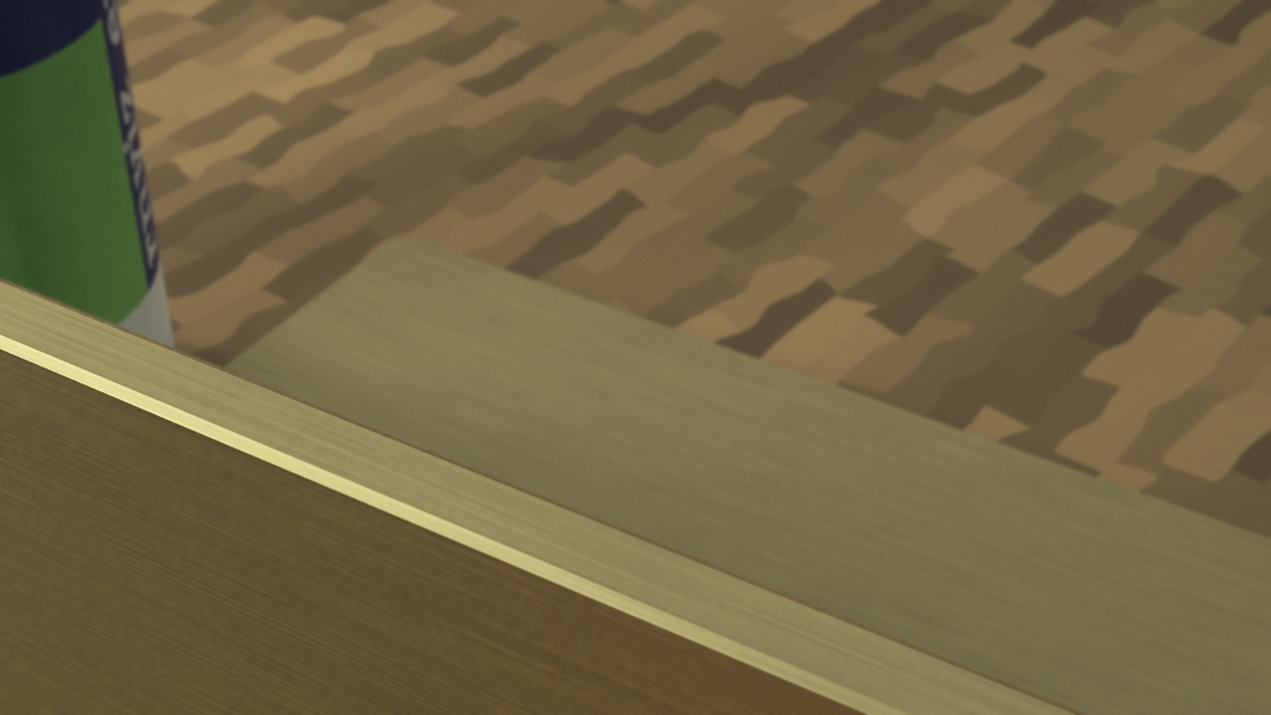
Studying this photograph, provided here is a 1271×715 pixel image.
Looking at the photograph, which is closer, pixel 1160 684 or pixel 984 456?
pixel 1160 684

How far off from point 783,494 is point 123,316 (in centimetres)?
16.4

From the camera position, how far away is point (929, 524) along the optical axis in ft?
1.73

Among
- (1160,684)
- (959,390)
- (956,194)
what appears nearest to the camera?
(1160,684)

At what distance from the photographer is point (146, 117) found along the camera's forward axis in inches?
27.98

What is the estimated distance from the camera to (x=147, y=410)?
0.23 m

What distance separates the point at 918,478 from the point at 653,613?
1.127 ft

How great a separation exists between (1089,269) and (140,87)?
304 millimetres

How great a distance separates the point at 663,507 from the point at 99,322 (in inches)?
11.95

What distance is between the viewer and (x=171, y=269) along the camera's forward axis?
2.102 feet

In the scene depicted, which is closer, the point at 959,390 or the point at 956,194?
the point at 959,390

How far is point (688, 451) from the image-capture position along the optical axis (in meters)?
0.55

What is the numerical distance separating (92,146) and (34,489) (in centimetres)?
27.3

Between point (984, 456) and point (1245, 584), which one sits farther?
point (984, 456)

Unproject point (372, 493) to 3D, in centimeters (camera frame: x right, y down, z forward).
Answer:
(-2.5, 1.3, 21.7)

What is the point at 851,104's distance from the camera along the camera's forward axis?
0.71m

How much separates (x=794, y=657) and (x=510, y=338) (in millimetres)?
397

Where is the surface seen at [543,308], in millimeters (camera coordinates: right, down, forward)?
(-24, -13, 600)

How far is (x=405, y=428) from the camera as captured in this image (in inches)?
22.03

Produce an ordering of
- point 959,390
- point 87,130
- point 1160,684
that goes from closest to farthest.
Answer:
point 1160,684, point 87,130, point 959,390

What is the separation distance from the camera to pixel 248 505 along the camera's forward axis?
0.23 m

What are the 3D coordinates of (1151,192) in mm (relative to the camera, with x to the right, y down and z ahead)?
(150, -48, 664)

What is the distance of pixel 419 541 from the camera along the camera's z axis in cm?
21.7
